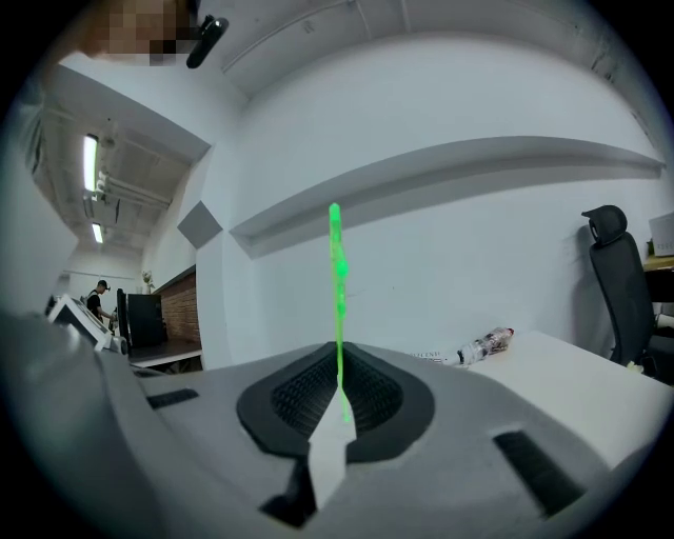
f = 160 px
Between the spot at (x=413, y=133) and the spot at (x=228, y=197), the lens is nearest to the spot at (x=413, y=133).
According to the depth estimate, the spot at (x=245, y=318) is 76.4 cm from the camera.
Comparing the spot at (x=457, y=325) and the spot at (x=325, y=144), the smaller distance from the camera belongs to the spot at (x=457, y=325).
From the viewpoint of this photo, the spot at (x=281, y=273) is 79.6 cm away.
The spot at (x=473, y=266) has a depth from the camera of 47.9 cm.
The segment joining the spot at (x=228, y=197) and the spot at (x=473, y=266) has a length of 127.4 cm.
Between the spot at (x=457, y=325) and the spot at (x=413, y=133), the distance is 72.8 cm.
